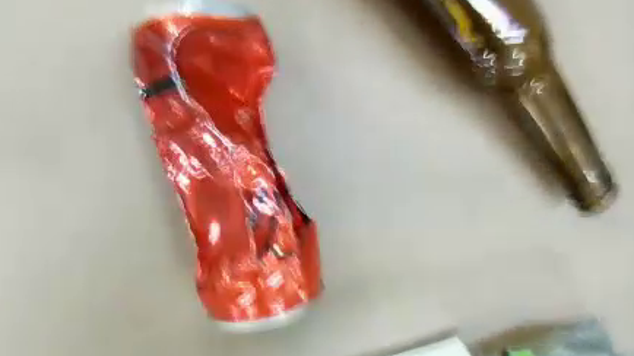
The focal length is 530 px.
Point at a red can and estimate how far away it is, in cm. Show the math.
Location: (228, 191)
Edge pixels: (188, 0), (267, 319)
Size in the image = sqrt((267 - 188)^2 + (319 - 0)^2) = 329 px
True size: about 12.4 cm
Depth = focal length * true size / size in the image = 530 * 12.4 / 329 = 20.0 cm
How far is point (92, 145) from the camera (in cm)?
23.3
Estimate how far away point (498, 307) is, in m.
0.254
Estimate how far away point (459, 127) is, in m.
0.235
